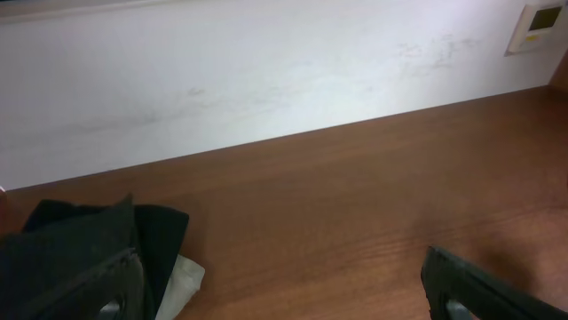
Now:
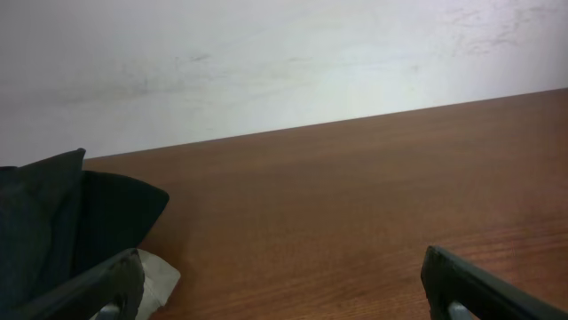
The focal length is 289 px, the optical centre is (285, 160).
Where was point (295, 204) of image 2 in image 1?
[275, 213]
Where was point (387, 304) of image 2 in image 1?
[328, 283]
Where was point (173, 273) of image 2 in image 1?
[201, 270]
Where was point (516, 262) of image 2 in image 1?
[406, 254]
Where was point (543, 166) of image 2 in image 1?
[447, 179]
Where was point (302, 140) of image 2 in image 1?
[280, 153]
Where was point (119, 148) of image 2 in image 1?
[134, 161]
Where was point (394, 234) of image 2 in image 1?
[338, 236]
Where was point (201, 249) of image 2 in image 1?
[214, 250]
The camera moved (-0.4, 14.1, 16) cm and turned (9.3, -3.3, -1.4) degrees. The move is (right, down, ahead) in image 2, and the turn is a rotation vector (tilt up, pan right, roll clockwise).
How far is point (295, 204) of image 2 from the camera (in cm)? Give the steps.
Match in image 1: (275, 213)
Lens distortion: small
Corrected for the turn = (275, 213) rotated by (-9.3, 3.3, 1.4) degrees = (290, 263)
Disparity in y = 263 - 204 = 59 px
Pixels from centre = 263 - 160 = 103 px
Depth = (focal length · move down - pixels from centre · move ahead) / disparity = (289 · 14.1 - 103 · 16) / 59 = (4074.9 - 1648) / 59 = 2426.9 / 59 = 41.1 cm
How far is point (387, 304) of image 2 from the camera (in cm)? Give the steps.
Match in image 1: (328, 283)
Lens distortion: small
Corrected for the turn = (328, 283) rotated by (-9.3, 3.3, 1.4) degrees = (346, 346)
Disparity in y = 346 - 304 = 42 px
Pixels from centre = 346 - 160 = 186 px
Depth = (focal length · move down - pixels from centre · move ahead) / disparity = (289 · 14.1 - 186 · 16) / 42 = (4074.9 - 2976) / 42 = 1098.9 / 42 = 26.2 cm
